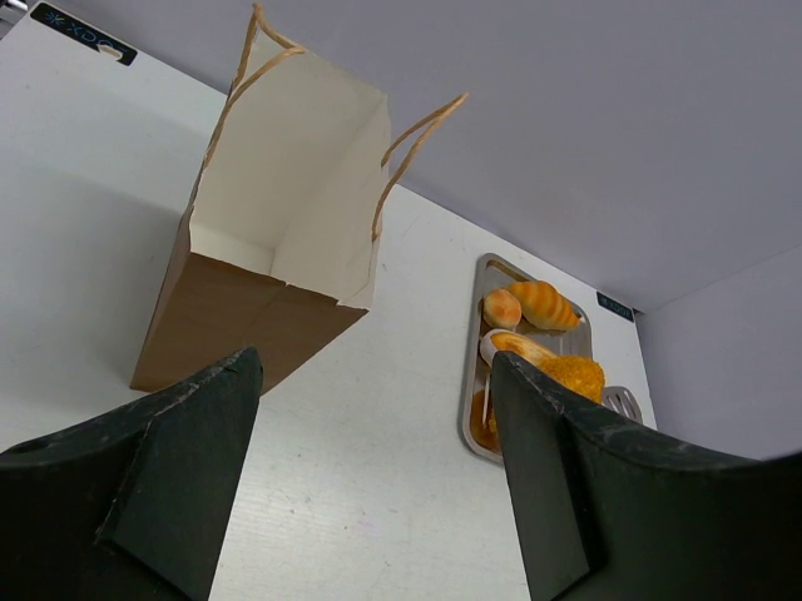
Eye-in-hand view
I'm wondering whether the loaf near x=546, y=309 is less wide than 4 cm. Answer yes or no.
no

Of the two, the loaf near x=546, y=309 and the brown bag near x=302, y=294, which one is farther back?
the loaf

